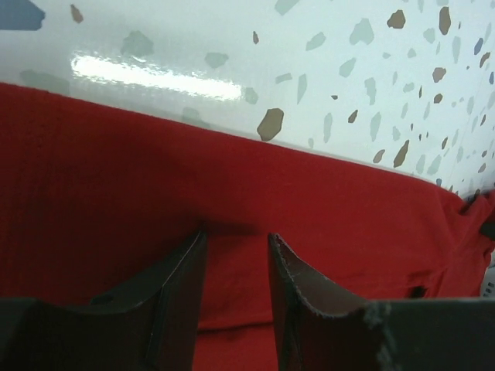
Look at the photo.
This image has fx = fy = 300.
The gripper needs to line up with the red cloth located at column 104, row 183; what side-to-side move does that take? Roughly is fine. Reply in plain English. Answer: For the red cloth: 2 in left.
Estimate depth: the red cloth. Roughly is fine. Reply in plain English. Answer: It's about 5 in away.
